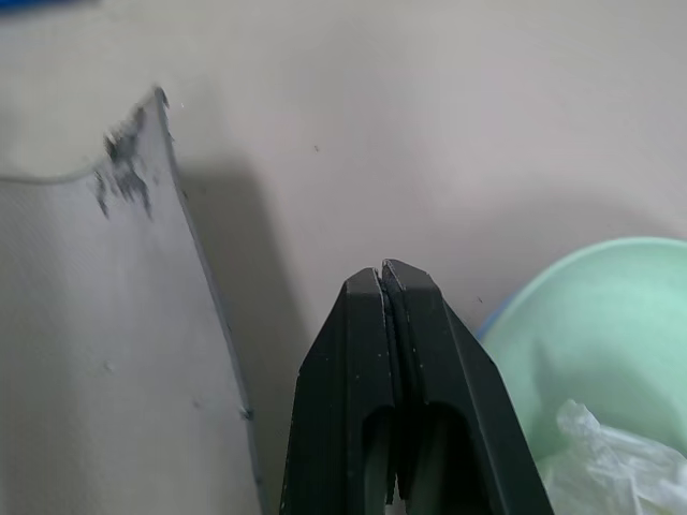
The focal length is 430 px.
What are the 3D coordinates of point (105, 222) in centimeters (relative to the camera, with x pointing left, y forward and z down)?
(7.1, 12.9, -1.1)

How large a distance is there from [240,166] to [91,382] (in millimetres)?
81

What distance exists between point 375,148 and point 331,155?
18 millimetres

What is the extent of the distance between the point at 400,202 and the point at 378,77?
59 mm

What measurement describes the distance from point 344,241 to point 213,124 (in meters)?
0.063

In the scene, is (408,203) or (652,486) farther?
(408,203)

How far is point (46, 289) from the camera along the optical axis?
0.122m

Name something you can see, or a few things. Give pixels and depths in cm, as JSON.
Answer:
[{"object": "raised lid", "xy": [97, 342], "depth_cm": 11.9}, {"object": "crumpled white tissue", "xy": [592, 450], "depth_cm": 11.8}]

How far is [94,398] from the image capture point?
114 mm

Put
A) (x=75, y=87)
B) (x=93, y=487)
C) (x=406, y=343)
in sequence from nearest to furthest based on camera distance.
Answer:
(x=406, y=343) < (x=93, y=487) < (x=75, y=87)

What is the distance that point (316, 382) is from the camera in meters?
0.063

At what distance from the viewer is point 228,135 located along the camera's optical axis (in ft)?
0.493

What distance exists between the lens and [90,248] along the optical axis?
0.416ft

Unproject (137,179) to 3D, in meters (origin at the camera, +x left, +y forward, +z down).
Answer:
(0.064, 0.134, -0.025)

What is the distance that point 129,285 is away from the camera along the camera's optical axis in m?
0.123

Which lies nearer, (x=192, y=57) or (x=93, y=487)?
(x=93, y=487)

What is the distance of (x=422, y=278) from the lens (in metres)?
0.081

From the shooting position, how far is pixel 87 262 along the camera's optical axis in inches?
4.94
